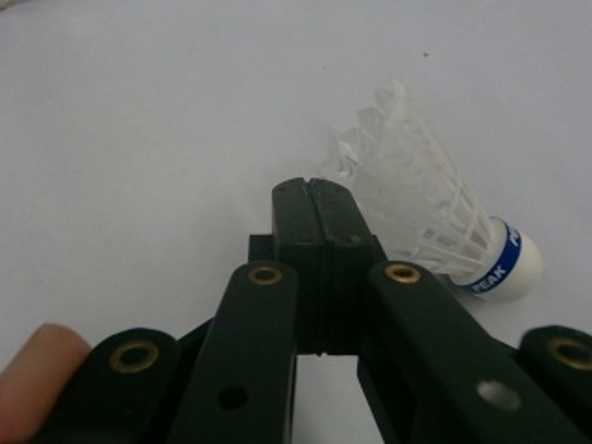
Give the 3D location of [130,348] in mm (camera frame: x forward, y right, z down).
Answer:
(60, -25, 19)

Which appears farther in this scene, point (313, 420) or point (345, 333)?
point (313, 420)

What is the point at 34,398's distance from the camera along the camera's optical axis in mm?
50

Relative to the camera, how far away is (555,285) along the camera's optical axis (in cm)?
15.2

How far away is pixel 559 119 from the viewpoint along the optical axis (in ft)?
0.594

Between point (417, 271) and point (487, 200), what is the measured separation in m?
0.101

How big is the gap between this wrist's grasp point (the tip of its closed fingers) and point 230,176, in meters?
0.061

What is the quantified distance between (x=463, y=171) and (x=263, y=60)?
0.100m

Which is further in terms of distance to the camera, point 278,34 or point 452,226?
point 278,34

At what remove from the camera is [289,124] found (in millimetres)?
170

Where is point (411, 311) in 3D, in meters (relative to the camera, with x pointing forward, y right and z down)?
(0.066, 0.019, 0.015)

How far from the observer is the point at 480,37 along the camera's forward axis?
196 millimetres

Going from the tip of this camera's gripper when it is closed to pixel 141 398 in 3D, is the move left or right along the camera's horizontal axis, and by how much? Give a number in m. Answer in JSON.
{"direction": "left", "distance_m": 0.024}

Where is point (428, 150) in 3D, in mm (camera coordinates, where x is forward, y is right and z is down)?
(120, 39, -21)

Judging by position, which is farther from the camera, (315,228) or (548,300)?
(548,300)

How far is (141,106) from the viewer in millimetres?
168

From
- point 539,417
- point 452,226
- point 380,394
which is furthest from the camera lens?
point 452,226

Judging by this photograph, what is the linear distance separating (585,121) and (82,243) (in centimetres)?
21.6

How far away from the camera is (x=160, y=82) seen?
6.83 inches

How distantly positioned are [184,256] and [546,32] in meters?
0.201

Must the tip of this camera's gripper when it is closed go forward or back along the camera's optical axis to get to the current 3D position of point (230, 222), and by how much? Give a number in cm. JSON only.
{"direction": "forward", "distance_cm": 4.0}

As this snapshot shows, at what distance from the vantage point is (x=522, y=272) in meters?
0.131

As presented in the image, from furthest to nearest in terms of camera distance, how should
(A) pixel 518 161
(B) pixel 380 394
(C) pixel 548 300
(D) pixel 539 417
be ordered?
(A) pixel 518 161 > (C) pixel 548 300 > (B) pixel 380 394 > (D) pixel 539 417

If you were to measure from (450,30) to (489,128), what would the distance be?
0.185 ft

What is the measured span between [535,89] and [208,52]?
15.0cm

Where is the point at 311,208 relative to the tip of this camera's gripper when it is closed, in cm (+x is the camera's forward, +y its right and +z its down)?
(-1.2, 0.0, -1.0)

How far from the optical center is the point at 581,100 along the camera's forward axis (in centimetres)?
18.6
